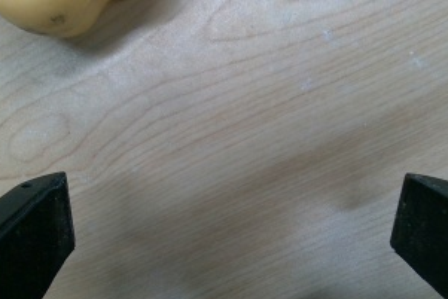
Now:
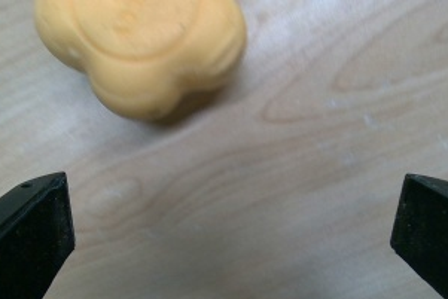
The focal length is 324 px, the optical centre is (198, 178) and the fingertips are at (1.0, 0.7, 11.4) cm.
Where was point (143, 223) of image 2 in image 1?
[74, 167]
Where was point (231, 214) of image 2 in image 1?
[172, 153]
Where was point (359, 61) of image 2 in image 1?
out of view
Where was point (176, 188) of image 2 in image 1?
[107, 124]
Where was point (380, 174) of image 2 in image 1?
[342, 101]
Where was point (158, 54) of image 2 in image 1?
out of view
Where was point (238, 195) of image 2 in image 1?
[179, 130]
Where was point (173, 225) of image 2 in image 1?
[107, 167]
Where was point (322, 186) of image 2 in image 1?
[275, 117]
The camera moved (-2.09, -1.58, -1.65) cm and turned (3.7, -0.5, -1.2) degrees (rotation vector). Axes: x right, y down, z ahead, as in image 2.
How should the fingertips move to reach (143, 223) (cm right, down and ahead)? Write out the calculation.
In image 1: (74, 167)
Lens distortion: small
With the camera's turn undone = (74, 167) rotated by (-3.7, 0.5, 1.2) degrees = (77, 185)
Shift in x = 77 - 143 = -66 px
Pixels from centre = 77 - 198 = -121 px
Depth = (focal length × move right - pixels from centre × move ahead) / shift = (324 × (-2.09) - (-121) × (-1.65)) / (-66) = (-677.16 - 199.65) / (-66) = -876.81 / (-66) = 13.3 cm
Right of the camera = (x - centre x) × depth / focal length = (143 - 198) × 13.3 / 324 = -2.3 cm
Down from the camera = (y - centre y) × depth / focal length = (223 - 178) × 13.3 / 324 = 1.8 cm
Offset = (right, down, depth) - fingertips = (-2.3, 1.8, 13.3) - (1.0, 0.7, 11.4) = (-3.3, 1.1, 1.9) cm
Between the fingers? no
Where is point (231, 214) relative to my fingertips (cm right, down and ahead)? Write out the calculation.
In image 1: (172, 153)
Lens distortion: small
With the camera's turn undone = (172, 153) rotated by (-3.7, 0.5, 1.2) degrees = (175, 173)
Shift in x = 175 - 231 = -56 px
Pixels from centre = 175 - 198 = -23 px
Depth = (focal length × move right - pixels from centre × move ahead) / shift = (324 × (-2.09) - (-23) × (-1.65)) / (-56) = (-677.16 - 37.95) / (-56) = -715.11 / (-56) = 12.8 cm
Right of the camera = (x - centre x) × depth / focal length = (231 - 198) × 12.8 / 324 = 1.3 cm
Down from the camera = (y - centre y) × depth / focal length = (214 - 178) × 12.8 / 324 = 1.4 cm
Offset = (right, down, depth) - fingertips = (1.3, 1.4, 12.8) - (1.0, 0.7, 11.4) = (0.3, 0.7, 1.4) cm
Between the fingers? maybe
